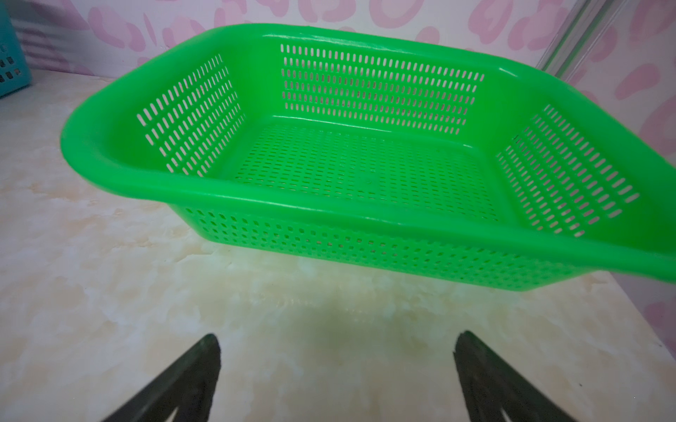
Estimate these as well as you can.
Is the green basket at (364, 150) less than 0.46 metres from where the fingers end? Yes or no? yes
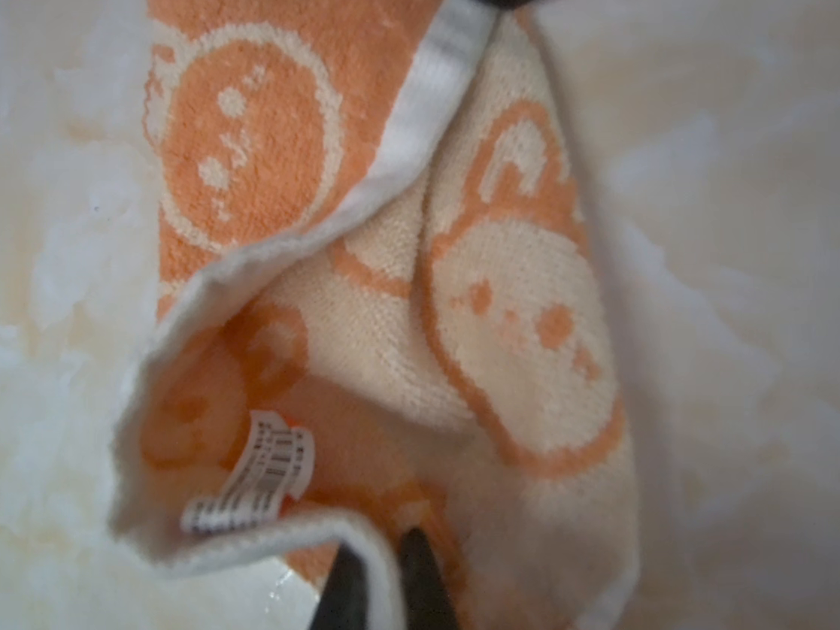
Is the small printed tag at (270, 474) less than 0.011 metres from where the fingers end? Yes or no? no
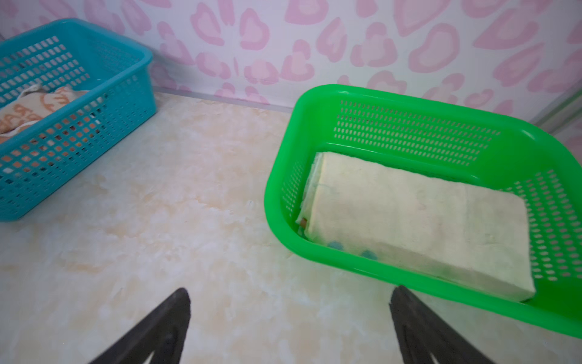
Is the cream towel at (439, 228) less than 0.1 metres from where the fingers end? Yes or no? no
